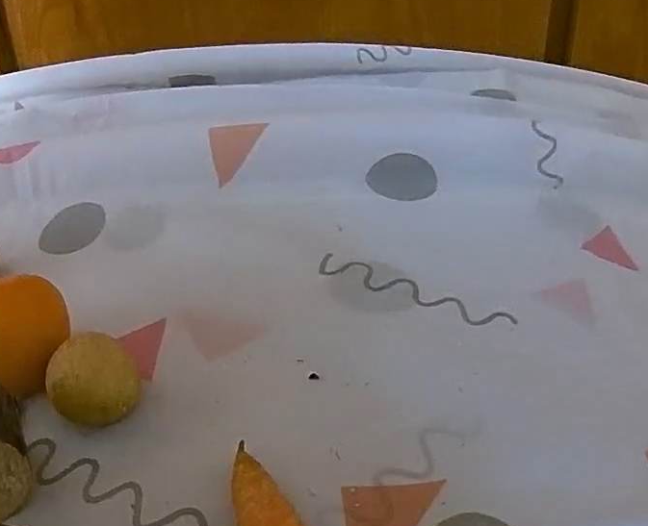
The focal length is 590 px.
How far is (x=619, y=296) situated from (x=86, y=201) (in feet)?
0.72

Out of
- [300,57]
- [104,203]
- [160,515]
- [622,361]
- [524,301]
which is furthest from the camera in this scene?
[300,57]

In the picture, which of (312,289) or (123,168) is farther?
(123,168)

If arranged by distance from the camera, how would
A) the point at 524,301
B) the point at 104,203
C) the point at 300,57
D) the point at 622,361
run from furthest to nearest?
the point at 300,57 > the point at 104,203 > the point at 524,301 > the point at 622,361

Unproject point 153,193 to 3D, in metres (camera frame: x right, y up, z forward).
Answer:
(-0.072, 0.032, 0.248)

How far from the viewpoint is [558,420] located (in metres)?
0.15

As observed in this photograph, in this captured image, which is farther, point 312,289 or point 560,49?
point 560,49

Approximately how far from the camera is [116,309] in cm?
19.0

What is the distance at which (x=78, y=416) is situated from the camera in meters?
0.14

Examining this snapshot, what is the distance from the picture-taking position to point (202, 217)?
0.23 meters

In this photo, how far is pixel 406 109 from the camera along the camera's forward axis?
1.011 feet

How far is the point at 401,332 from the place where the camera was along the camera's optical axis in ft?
0.58

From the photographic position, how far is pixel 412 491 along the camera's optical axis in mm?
130

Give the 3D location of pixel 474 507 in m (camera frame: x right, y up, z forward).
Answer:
(0.036, -0.055, 0.126)

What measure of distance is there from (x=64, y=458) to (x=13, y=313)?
0.04 meters

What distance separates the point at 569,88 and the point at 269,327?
278mm

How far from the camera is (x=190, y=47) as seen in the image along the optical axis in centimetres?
38.0

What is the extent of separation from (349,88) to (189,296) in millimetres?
183

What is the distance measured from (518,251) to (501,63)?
0.647ft

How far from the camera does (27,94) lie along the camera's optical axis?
0.36 metres

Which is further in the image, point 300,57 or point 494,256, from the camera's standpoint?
point 300,57

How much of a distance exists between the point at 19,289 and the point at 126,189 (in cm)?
10.3

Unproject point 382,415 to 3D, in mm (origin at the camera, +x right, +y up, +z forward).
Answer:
(16, -40, 151)
